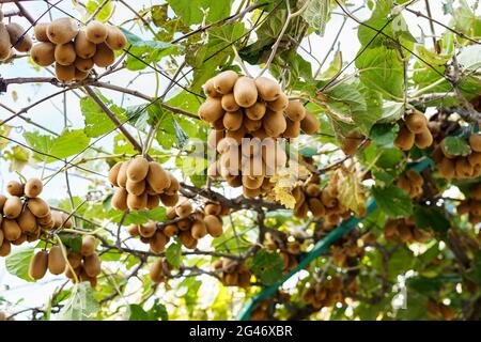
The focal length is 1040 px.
0.03 m wide hole, the brown fuzzy kiwi seen at (62, 31) pass or not
no
the cluster of kiwi fruit seen at (251, 123) broader than 0.12 m
yes
I'm about to grab the green leaf seen at (79, 304). How wide is it?
0.10 m
Tell me the distance between the cluster of kiwi fruit seen at (251, 123) and the green leaf seen at (79, 304).
0.86 m
